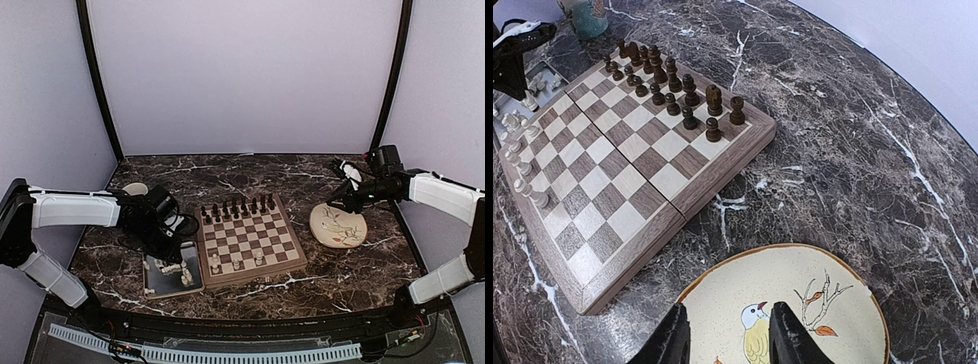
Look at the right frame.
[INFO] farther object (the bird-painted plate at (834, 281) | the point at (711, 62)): point at (711, 62)
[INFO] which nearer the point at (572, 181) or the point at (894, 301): point at (894, 301)
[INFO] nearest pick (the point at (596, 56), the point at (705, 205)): point at (705, 205)
